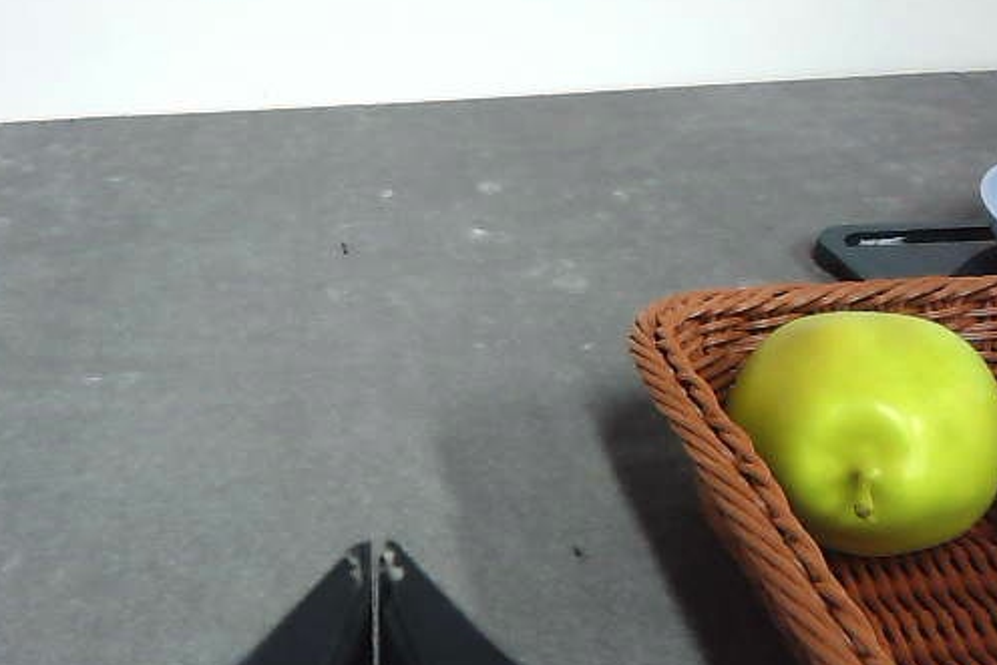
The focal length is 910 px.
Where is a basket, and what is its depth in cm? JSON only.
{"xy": [762, 549], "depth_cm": 21.5}
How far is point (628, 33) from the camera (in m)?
0.713
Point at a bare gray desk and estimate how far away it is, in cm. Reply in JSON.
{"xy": [161, 350], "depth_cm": 42.1}
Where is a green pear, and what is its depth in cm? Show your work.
Position in the image: (867, 428)
Edge pixels: (808, 316), (955, 535)
Span in the image = √((955 - 808)² + (535 - 316)²) = 264 px
True span ≈ 6.9 cm
Distance = focal length · true span / span in the image = 910 · 6.9 / 264 = 23.8 cm
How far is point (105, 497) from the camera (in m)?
0.334
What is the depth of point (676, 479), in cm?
33.1
